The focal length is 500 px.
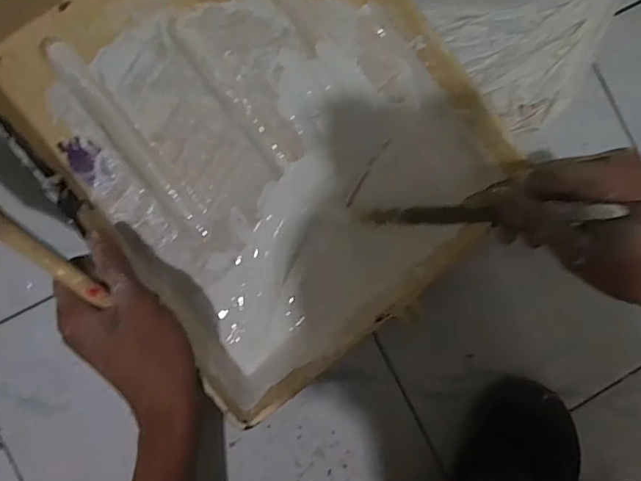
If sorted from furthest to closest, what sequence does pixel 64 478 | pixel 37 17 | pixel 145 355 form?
pixel 64 478 > pixel 37 17 > pixel 145 355

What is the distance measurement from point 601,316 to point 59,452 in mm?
485

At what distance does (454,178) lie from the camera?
0.423 meters

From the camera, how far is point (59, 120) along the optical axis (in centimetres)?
35.7

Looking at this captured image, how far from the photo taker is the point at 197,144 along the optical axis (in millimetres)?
384

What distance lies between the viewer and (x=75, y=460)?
16.12 inches

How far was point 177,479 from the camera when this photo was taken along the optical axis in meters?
0.309

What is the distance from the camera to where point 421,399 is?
0.442m

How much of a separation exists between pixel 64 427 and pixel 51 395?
29 millimetres

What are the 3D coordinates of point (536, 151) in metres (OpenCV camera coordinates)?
(0.198, -0.083, 0.464)

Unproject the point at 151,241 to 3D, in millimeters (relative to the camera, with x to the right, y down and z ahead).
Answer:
(-128, 0, 375)

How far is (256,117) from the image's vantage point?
390 millimetres

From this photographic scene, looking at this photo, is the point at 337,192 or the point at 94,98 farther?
the point at 337,192

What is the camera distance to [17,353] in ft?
1.298

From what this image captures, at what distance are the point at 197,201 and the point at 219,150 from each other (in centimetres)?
4.4

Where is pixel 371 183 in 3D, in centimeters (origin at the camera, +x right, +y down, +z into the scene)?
(4.2, -4.9, 42.2)

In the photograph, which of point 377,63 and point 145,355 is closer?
point 145,355

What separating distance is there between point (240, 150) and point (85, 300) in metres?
0.159

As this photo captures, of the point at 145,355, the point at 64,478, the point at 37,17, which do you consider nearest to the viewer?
the point at 145,355

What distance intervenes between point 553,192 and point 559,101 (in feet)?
0.601

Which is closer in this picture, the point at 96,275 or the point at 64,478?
the point at 96,275

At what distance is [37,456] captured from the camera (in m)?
0.400

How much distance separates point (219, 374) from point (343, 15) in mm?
294
